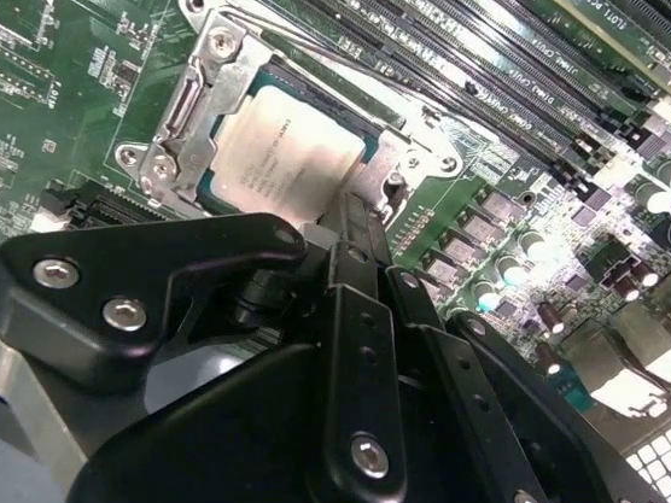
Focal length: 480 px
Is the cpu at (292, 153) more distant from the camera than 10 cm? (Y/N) Y
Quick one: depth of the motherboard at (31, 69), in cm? approximately 15 cm
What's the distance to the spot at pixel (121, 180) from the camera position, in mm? approximately 168 mm
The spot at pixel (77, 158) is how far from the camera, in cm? approximately 16 cm
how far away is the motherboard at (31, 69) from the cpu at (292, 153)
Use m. approximately 0.09 m
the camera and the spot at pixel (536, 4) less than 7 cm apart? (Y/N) N
